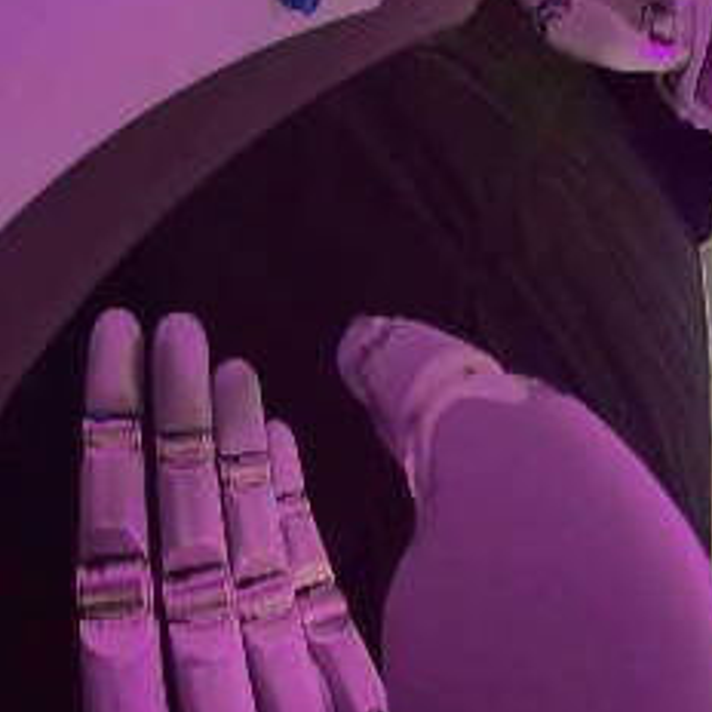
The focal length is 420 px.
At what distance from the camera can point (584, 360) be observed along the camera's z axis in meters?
1.01

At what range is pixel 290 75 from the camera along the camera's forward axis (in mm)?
332

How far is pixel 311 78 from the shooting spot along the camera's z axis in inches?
14.70

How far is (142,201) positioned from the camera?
26.2 centimetres

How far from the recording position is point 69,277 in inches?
8.93

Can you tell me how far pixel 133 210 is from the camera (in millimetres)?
257

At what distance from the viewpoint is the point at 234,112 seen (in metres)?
0.30

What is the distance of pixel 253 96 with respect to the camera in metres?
0.30

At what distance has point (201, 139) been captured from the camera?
281mm
